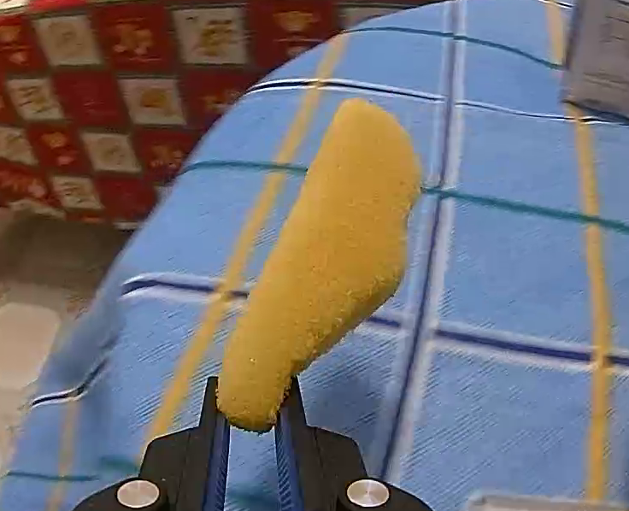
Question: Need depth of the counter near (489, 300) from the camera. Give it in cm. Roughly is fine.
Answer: The counter near (489, 300) sits about 22 cm away.

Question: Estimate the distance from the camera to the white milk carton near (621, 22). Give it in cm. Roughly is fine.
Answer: 26 cm.

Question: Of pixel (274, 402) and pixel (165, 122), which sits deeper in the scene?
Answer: Pixel (165, 122) is the more distant one.

